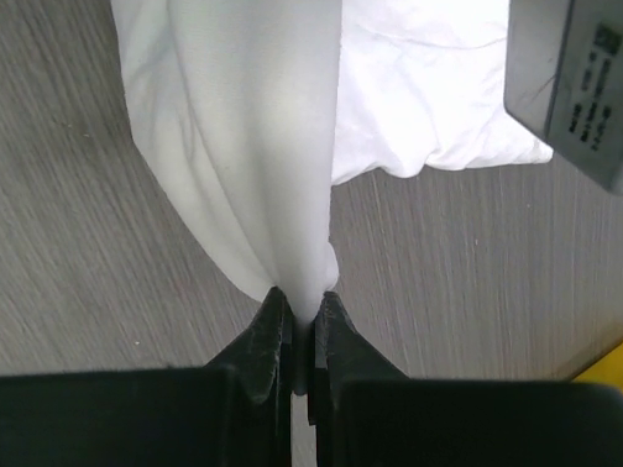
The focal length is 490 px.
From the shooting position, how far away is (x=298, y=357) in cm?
8.8

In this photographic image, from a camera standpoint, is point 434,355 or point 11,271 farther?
point 434,355

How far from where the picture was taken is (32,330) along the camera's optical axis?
24.3 cm

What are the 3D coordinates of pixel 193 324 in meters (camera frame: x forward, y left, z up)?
(0.287, 0.070, -0.054)

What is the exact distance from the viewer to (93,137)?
0.23 metres

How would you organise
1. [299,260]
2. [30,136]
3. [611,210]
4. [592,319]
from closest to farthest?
[299,260]
[30,136]
[611,210]
[592,319]

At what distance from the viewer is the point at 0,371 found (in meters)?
0.24

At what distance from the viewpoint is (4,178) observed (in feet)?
0.72

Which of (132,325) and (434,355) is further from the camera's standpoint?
(434,355)

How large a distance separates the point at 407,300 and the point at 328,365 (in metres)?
0.30

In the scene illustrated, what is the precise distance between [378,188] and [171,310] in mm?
155

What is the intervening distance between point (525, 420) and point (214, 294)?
26.7 centimetres

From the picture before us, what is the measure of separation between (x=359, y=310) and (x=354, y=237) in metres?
0.06

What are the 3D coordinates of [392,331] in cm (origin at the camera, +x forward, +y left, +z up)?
(37.3, -6.3, -7.6)

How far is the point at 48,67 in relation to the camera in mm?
216

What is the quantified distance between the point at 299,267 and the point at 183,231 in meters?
0.16

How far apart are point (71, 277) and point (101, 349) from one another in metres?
0.05

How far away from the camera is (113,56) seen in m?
0.23

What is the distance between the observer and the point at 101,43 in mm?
223

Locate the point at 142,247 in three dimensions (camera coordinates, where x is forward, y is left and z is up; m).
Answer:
(0.259, 0.090, -0.008)

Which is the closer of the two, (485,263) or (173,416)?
(173,416)

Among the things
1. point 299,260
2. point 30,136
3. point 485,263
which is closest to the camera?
point 299,260

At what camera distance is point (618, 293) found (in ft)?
1.78
